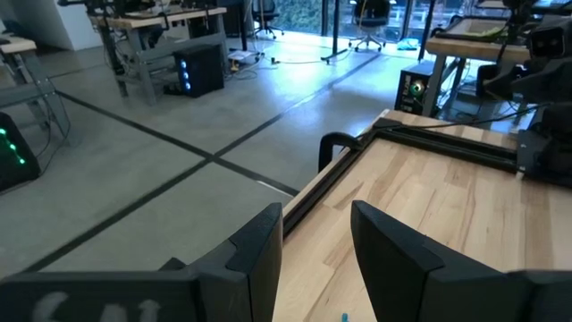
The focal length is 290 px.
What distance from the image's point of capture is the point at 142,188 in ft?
6.487

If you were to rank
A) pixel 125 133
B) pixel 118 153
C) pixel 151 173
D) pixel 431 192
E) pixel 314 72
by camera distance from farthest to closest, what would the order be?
pixel 314 72 > pixel 125 133 > pixel 118 153 > pixel 151 173 > pixel 431 192

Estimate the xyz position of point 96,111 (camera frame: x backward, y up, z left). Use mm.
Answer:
(-3102, 570, 2087)

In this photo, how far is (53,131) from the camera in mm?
2699

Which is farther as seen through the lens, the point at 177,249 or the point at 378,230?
the point at 177,249

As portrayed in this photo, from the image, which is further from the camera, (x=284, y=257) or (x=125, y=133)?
(x=125, y=133)

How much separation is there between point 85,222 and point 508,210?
6.676ft

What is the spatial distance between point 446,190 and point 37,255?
1958mm

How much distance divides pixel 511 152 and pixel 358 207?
730 mm

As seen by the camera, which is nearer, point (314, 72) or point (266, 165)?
point (266, 165)

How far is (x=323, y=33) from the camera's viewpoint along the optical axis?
16.543 ft

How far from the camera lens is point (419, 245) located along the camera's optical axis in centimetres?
7.0

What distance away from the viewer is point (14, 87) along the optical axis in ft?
6.976

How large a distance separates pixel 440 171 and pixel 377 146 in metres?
0.156

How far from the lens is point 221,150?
2359mm

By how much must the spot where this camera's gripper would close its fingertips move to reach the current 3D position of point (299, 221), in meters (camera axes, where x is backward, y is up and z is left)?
(-0.402, -0.082, -0.009)

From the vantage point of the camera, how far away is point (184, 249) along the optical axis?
1531 millimetres

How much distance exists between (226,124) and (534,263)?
2563mm

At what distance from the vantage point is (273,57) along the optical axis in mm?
4635

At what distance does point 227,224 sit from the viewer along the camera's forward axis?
1673 mm

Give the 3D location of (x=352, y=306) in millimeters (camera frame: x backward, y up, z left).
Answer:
(-382, -188, -84)

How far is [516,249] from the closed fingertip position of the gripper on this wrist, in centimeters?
50.2

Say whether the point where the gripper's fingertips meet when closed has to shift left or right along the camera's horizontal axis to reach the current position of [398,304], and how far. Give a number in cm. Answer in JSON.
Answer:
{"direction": "right", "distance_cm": 1.7}

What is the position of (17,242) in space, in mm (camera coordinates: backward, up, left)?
(-1604, -440, 1520)

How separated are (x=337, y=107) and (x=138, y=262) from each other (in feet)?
7.490

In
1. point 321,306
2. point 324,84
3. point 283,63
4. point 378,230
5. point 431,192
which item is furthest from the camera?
point 283,63

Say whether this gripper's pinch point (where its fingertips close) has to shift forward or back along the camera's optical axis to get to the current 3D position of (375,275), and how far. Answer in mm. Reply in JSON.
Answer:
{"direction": "back", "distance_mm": 26}
